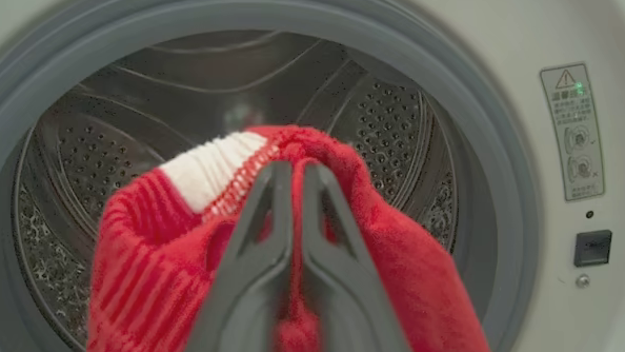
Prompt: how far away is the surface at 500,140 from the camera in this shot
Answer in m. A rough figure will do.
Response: Roughly 0.26 metres

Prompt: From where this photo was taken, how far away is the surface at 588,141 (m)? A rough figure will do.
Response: Roughly 0.27 metres

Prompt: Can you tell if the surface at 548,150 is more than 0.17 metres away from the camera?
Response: Yes

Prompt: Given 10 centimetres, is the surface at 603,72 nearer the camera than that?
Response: No

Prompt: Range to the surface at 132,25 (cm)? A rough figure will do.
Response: Roughly 22 centimetres

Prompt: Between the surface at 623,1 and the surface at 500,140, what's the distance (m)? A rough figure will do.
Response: Roughly 0.08 metres

